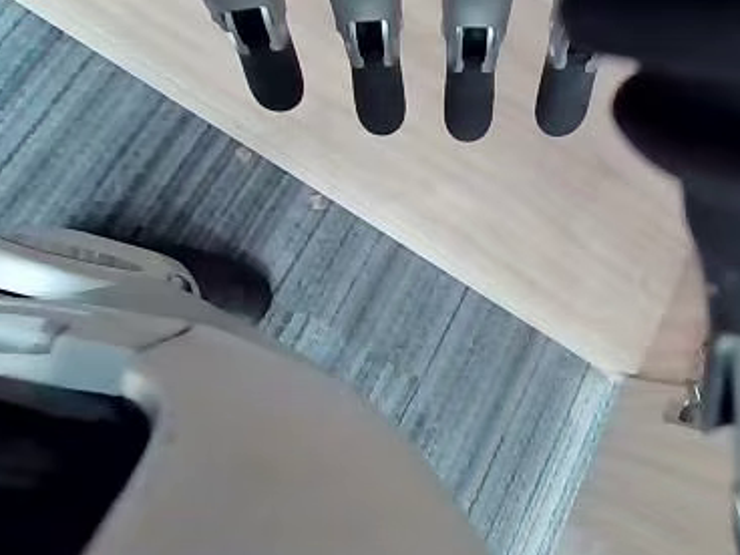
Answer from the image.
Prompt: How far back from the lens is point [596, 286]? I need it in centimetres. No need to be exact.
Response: 65 cm

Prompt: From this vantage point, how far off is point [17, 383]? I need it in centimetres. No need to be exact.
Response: 17 cm

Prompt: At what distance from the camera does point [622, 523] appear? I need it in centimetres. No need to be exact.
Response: 61 cm

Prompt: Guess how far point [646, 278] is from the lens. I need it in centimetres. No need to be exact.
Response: 67 cm

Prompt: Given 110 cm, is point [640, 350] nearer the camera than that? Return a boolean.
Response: true

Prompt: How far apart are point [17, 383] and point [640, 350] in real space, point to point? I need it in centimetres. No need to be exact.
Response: 64 cm

